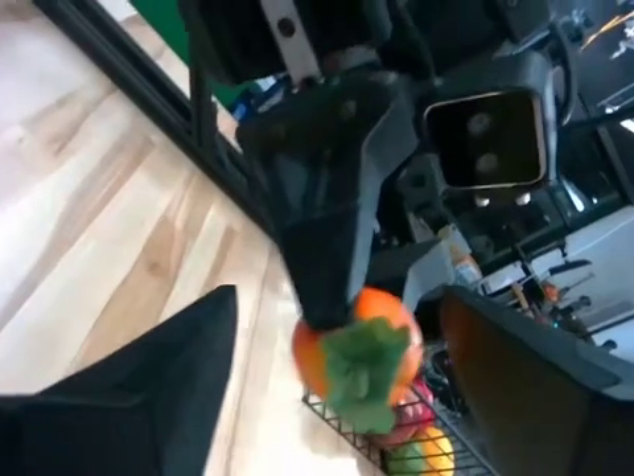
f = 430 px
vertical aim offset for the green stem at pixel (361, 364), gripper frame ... 1.0 cm down
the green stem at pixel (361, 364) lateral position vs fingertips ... 0.2 cm to the right
